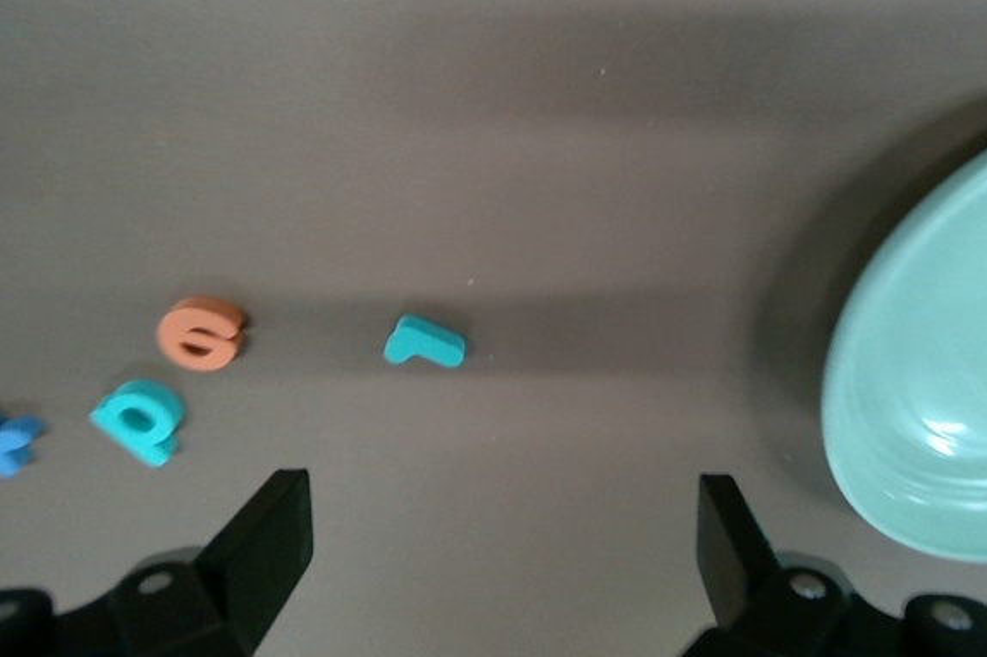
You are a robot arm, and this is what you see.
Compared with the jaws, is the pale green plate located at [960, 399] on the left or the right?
right
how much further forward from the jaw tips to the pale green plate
9.4 cm
